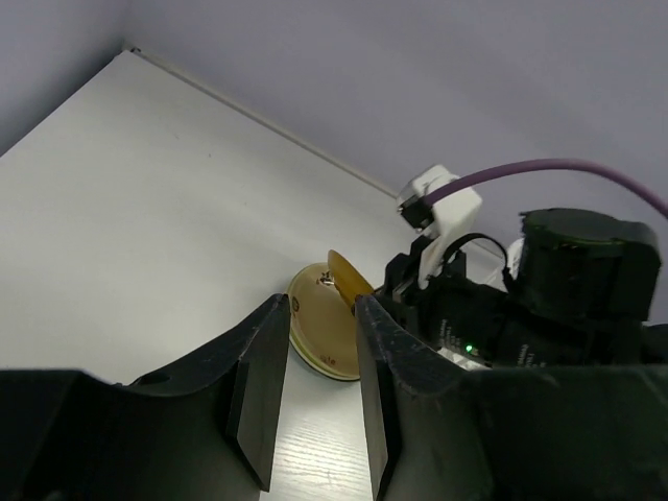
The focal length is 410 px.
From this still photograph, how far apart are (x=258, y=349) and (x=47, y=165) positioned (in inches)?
18.39

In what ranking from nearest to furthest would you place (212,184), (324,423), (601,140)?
(324,423)
(212,184)
(601,140)

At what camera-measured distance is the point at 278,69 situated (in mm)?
652

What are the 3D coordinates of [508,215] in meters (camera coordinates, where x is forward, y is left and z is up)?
(0.828, -0.350, 0.083)

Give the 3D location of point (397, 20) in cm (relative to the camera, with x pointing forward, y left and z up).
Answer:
(58.7, -8.7, 34.2)

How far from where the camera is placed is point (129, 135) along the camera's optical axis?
0.523 meters

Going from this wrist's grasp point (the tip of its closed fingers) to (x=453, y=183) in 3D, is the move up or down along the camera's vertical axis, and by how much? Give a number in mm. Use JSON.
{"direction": "up", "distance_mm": 65}

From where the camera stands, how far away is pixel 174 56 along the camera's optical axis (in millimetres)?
651

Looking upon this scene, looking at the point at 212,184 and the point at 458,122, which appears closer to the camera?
the point at 212,184

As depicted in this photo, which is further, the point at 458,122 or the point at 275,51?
the point at 458,122

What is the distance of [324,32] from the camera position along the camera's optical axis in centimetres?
60.7

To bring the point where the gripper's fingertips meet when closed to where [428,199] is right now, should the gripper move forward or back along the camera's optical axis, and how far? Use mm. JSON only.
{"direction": "forward", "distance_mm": 116}

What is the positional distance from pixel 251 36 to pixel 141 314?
0.454 meters

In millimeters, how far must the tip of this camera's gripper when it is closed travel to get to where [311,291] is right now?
364

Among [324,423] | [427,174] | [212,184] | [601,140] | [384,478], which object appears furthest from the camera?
[601,140]

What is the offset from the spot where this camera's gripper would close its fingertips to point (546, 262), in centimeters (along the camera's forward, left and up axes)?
(7.8, -12.3, 1.3)

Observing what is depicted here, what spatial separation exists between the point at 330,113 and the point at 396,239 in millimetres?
244

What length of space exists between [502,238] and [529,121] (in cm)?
27.1

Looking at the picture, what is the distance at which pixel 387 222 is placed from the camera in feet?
2.371

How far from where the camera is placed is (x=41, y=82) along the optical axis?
18.38 inches

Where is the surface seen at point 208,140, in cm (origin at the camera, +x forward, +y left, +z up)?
(59.6, 18.9, 17.0)

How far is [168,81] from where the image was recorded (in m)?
0.625

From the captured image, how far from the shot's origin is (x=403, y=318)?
0.300 meters

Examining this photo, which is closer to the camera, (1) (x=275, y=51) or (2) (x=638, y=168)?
(1) (x=275, y=51)

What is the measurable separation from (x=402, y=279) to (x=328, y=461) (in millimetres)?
234

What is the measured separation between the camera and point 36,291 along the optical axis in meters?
0.363

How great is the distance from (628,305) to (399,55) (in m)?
0.525
